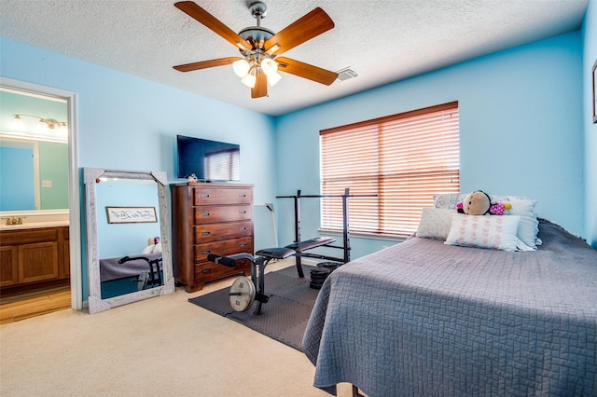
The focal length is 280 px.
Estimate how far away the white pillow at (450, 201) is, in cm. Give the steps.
Edges: (433, 196), (467, 195)
True span ≈ 32.8 cm
Apparent span = √((467 − 433)² + (196 − 195)²) = 34 px
Distance from the camera = focal length × true span ÷ apparent span = 280 × 32.8 ÷ 34 = 270.1 cm
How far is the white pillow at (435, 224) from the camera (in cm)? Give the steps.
Edges: (419, 222), (450, 226)
True span ≈ 28.1 cm
Apparent span = √((450 − 419)² + (226 − 222)²) = 31 px
Distance from the camera = focal length × true span ÷ apparent span = 280 × 28.1 ÷ 31 = 253.8 cm
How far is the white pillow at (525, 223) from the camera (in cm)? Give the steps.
Edges: (525, 198), (531, 248)
True span ≈ 38.2 cm
Apparent span = √((531 − 525)² + (248 − 198)²) = 50 px
Distance from the camera = focal length × true span ÷ apparent span = 280 × 38.2 ÷ 50 = 213.9 cm
